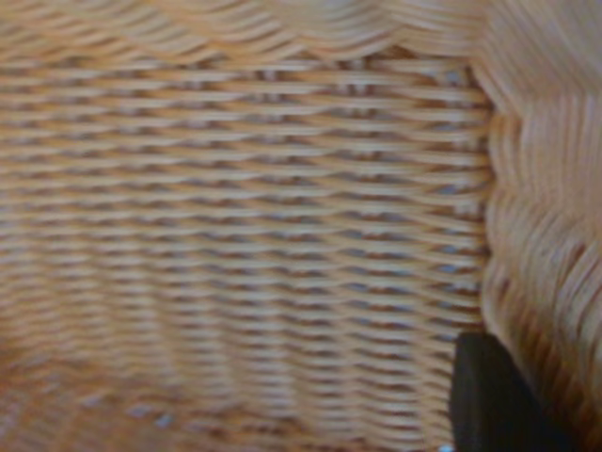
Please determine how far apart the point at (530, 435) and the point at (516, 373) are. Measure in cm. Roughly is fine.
2 cm
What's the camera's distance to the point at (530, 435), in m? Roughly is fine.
0.08 m
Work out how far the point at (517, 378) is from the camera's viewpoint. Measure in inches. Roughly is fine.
4 in
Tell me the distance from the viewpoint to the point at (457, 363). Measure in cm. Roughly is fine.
13 cm
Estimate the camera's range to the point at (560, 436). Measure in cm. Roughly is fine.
8 cm
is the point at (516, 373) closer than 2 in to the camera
No
